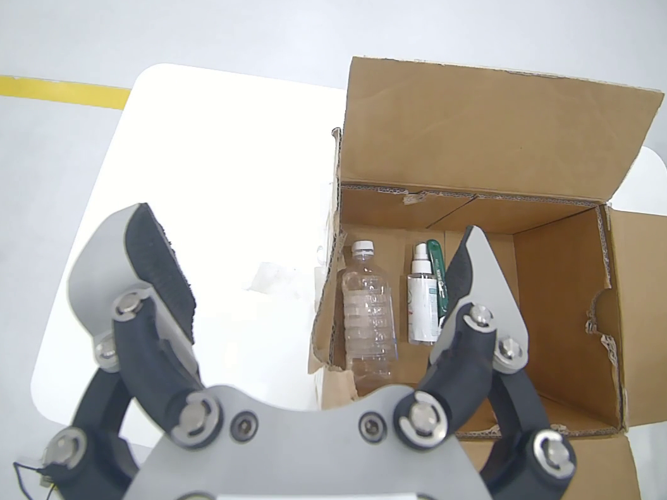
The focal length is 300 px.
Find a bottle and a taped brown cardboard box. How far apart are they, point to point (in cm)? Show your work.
Bottle: pixel (371, 351), depth ~ 37.8 cm
Taped brown cardboard box: pixel (441, 149), depth ~ 29.6 cm
Offset in the image plane ~ 24.2 cm
Depth offset = 37.8 - 29.6 = 8.2 cm
Straight-line distance = sqrt(offset in the image plane**2 + depth offset**2) = sqrt(24.2**2 + 8.2**2) = 25.6 cm
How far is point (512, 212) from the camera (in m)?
0.366
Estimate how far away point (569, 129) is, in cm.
27.6
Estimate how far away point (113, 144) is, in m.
0.494
